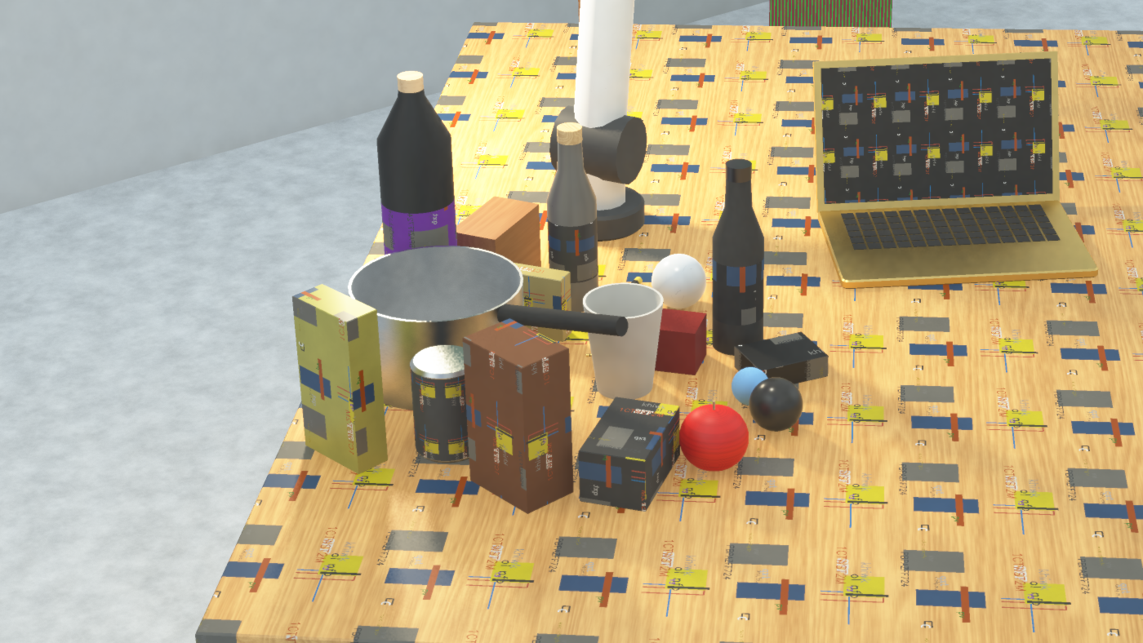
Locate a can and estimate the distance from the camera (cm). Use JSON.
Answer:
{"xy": [439, 404], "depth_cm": 248.3}

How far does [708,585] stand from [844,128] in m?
0.934

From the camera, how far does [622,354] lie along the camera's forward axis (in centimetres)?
260.0

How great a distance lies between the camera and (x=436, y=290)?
2768mm

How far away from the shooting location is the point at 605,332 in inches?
98.68

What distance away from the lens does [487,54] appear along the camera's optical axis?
3654 millimetres

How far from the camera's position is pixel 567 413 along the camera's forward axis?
2411 millimetres

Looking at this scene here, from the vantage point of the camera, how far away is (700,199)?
10.266 ft

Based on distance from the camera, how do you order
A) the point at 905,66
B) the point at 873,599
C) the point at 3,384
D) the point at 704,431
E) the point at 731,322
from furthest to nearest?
1. the point at 3,384
2. the point at 905,66
3. the point at 731,322
4. the point at 704,431
5. the point at 873,599

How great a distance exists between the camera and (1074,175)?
3165mm

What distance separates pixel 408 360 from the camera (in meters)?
2.596

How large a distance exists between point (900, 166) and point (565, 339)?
566 mm

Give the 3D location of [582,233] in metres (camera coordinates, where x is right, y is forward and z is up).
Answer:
(0.013, 2.792, 0.105)

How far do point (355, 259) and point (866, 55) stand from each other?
1739 millimetres

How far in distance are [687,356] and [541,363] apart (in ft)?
1.164

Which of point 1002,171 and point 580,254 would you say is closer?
point 580,254

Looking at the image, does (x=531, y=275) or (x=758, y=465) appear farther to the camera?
(x=531, y=275)

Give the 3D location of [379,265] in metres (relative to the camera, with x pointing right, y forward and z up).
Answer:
(-0.225, 2.721, 0.065)

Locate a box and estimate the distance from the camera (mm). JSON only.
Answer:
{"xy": [340, 378], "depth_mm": 2464}
